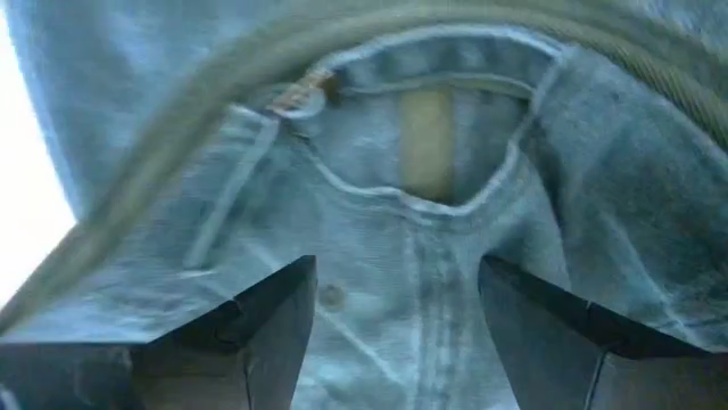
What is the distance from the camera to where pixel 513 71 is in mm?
106

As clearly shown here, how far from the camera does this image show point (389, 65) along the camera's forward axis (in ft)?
0.368

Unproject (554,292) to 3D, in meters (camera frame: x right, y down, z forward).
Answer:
(0.041, 0.018, 0.080)

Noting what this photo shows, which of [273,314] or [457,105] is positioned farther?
[457,105]

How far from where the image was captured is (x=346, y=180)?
0.423 feet

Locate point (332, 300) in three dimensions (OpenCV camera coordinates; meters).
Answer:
(-0.013, 0.034, 0.139)

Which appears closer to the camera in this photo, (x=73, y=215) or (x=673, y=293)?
(x=673, y=293)

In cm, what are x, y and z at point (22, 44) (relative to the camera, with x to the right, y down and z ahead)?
(-12.1, -5.7, 12.8)

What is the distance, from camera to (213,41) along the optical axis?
4.86 inches

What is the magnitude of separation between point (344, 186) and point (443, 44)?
5.5 cm

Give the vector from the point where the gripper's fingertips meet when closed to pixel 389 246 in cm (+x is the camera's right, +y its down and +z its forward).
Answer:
(-0.2, -0.6, 2.2)

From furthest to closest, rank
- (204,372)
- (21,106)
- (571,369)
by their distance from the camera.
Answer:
(21,106)
(571,369)
(204,372)

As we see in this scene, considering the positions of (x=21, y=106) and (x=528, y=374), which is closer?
(x=528, y=374)

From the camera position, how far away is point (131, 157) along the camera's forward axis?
0.146 m

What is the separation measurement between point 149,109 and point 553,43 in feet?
0.458

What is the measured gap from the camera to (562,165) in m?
0.113

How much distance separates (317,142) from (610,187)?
95 millimetres

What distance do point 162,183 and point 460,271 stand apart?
120 mm

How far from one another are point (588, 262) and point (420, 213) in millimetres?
56

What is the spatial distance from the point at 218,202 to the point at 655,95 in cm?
14.8

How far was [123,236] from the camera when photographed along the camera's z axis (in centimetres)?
15.3

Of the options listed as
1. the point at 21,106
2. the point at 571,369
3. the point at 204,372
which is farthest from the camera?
the point at 21,106

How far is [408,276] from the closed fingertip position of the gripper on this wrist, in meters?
0.025

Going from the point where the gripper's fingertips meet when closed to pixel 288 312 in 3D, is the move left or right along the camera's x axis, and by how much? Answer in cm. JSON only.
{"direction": "left", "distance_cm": 2.6}

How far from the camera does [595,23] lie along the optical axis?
98mm

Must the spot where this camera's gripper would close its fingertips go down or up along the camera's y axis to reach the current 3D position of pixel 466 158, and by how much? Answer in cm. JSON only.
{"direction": "up", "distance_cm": 3.5}

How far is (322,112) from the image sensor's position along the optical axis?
123mm
